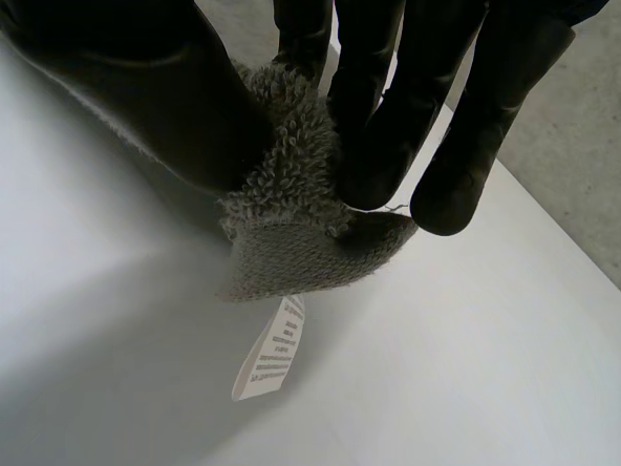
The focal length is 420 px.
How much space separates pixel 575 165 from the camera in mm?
567

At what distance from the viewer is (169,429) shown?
0.506ft

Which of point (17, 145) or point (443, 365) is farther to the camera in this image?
point (443, 365)

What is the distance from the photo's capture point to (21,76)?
0.710 feet

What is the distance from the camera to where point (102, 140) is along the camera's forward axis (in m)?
0.222

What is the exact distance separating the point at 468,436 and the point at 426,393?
3.4 centimetres

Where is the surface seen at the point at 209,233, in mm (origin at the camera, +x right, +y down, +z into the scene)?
(-55, 0, 224)

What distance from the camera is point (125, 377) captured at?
0.517ft

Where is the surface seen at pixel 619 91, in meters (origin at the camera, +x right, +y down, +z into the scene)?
(0.390, -0.178, 0.518)

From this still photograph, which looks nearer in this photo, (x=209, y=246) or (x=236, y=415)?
(x=236, y=415)

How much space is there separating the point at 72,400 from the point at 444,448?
184 mm

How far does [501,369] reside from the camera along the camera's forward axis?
29.4 cm

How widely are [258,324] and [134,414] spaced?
7.0 cm

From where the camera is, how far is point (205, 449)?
156mm

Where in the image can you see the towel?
(294, 251)

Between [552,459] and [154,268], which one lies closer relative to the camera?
[154,268]

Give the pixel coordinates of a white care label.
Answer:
[273, 351]

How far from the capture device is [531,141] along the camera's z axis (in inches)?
23.25

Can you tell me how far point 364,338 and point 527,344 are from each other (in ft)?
0.576
